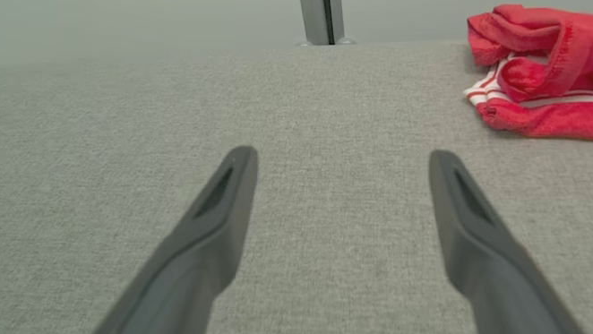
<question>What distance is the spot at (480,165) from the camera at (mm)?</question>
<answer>About 235 mm</answer>
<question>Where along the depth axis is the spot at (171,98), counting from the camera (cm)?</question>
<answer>About 35.4 cm</answer>
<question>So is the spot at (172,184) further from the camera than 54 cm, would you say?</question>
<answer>No</answer>
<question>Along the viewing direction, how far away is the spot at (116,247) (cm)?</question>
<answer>About 23.3 cm</answer>
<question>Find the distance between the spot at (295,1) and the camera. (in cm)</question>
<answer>About 66.6 cm</answer>
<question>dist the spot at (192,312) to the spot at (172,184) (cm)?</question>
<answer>About 20.0 cm</answer>
